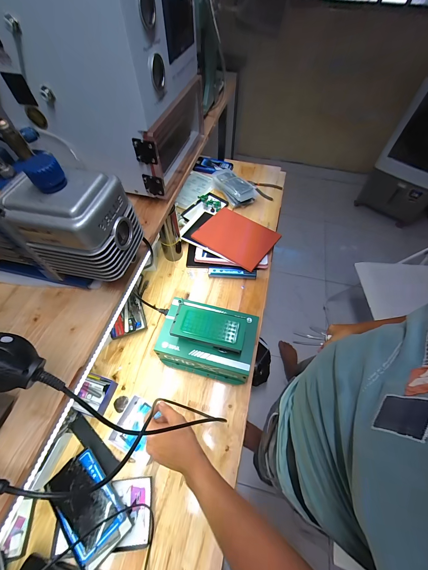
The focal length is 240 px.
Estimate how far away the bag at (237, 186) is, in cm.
97.6
